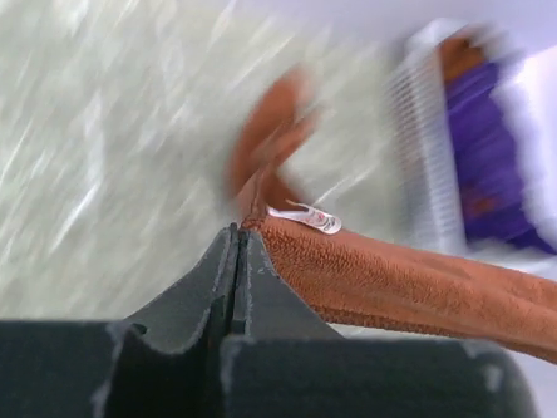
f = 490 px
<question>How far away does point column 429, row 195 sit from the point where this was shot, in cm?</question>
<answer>about 67.5 cm</answer>
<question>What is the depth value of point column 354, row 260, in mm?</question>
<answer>about 166 mm</answer>
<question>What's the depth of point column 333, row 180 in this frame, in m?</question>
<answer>about 0.653 m</answer>
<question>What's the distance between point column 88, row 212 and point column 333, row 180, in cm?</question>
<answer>about 31.9 cm</answer>
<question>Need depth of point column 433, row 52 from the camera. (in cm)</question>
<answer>about 65.6 cm</answer>
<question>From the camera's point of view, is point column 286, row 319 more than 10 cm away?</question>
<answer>no</answer>
